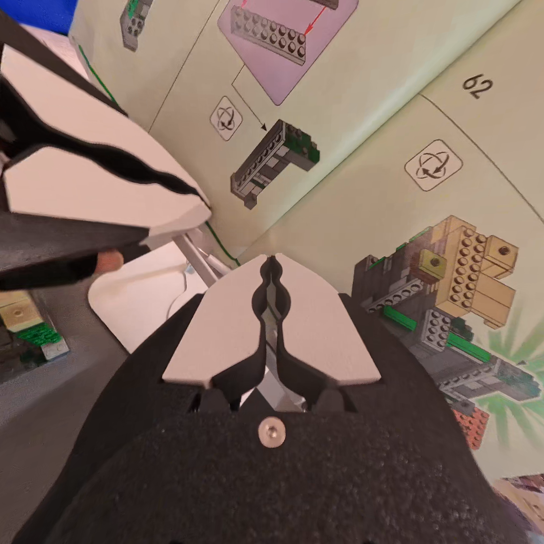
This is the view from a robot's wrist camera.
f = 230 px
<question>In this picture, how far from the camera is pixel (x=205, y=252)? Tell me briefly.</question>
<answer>The z-distance from the camera to pixel (x=205, y=252) is 5.9 inches.</answer>
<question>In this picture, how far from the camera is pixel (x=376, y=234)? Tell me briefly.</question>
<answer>The z-distance from the camera to pixel (x=376, y=234) is 4.2 inches.</answer>
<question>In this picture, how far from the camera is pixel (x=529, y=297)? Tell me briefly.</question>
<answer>The z-distance from the camera to pixel (x=529, y=297) is 3.7 inches.</answer>
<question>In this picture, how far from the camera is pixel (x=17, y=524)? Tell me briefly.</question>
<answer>The z-distance from the camera to pixel (x=17, y=524) is 7.0 inches.</answer>
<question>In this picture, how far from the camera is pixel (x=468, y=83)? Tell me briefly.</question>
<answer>The z-distance from the camera to pixel (x=468, y=83) is 3.4 inches.</answer>
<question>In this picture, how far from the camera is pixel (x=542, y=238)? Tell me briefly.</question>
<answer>The z-distance from the camera to pixel (x=542, y=238) is 3.4 inches.</answer>
